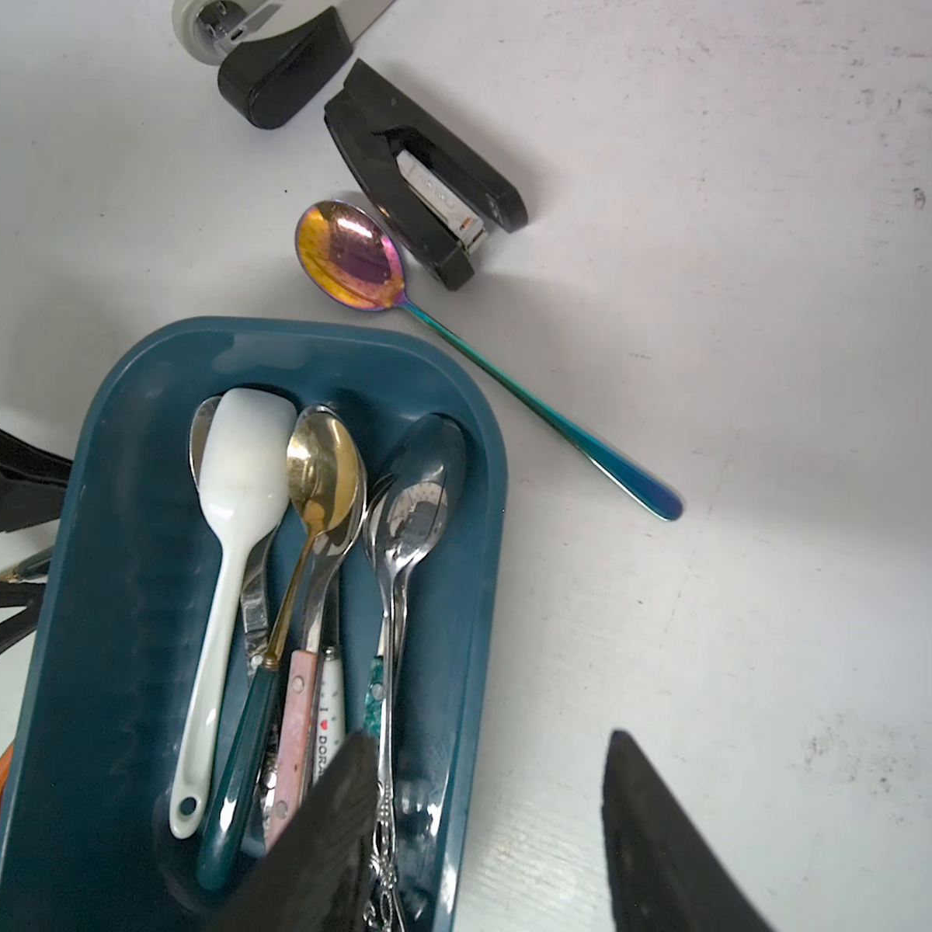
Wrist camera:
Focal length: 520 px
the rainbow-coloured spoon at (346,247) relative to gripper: left: 6 centimetres, up: 6 centimetres and forward: 19 centimetres
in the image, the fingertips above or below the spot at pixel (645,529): below
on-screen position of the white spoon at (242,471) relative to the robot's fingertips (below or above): above
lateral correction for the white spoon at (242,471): left
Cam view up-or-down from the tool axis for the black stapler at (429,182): up
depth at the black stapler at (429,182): 23 centimetres
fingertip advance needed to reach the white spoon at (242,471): 14 centimetres
